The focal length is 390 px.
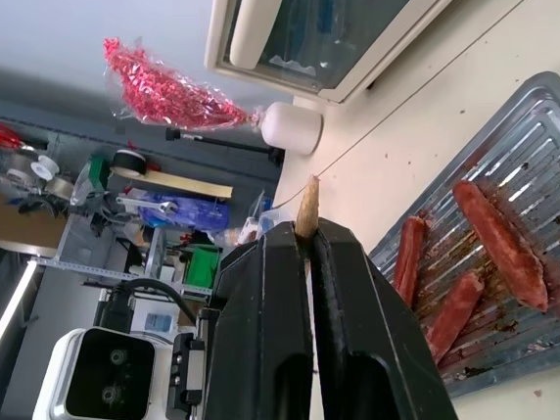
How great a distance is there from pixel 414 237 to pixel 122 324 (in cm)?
20.0

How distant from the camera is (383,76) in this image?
1.432 feet

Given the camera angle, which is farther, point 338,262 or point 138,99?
point 138,99

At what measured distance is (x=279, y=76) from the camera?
439mm

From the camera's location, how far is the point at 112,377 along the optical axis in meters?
0.182

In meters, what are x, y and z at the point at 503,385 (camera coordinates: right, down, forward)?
(0.112, 0.088, 0.190)

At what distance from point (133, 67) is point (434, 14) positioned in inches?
16.17

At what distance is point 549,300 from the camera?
0.572ft

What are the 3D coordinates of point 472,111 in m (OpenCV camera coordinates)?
(0.138, -0.071, 0.273)

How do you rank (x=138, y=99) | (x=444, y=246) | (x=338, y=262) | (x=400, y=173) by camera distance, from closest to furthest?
(x=338, y=262)
(x=444, y=246)
(x=400, y=173)
(x=138, y=99)

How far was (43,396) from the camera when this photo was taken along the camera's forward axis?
171mm

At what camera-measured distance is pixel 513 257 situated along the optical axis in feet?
0.620

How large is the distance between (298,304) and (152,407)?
0.546 ft

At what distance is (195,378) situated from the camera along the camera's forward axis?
0.595ft

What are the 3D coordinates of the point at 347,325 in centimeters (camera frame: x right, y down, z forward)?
(1.1, 1.8, 6.1)

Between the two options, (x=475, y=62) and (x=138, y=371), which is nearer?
(x=138, y=371)

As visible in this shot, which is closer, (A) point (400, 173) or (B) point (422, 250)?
(B) point (422, 250)

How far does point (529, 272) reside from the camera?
0.181 meters

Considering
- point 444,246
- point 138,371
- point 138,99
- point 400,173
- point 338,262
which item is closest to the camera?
point 338,262

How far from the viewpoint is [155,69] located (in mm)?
581

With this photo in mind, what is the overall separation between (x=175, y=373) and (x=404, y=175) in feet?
0.835

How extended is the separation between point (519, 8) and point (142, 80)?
48.5 cm

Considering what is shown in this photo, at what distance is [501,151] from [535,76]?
1.71 inches
